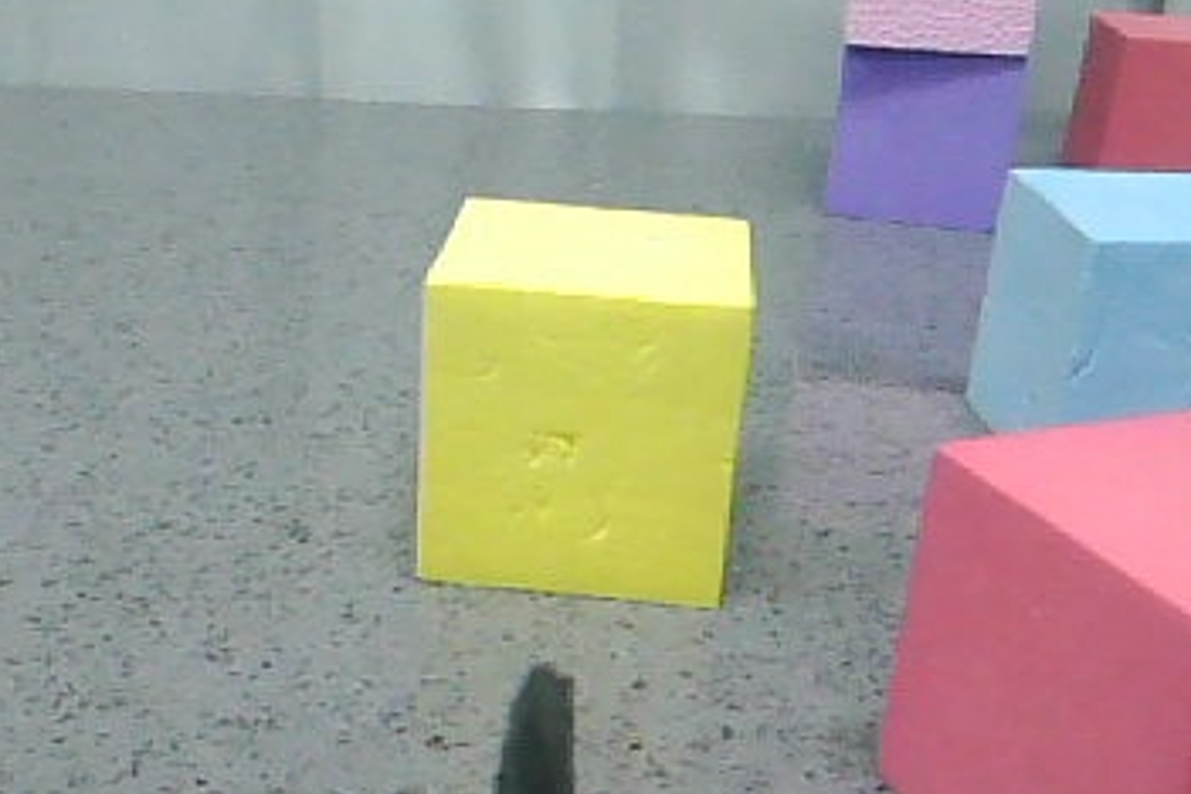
Operator: Please check if the yellow cube located at (x=588, y=402)'s width goes beyond 13 centimetres. Answer yes or no.
Robot: No
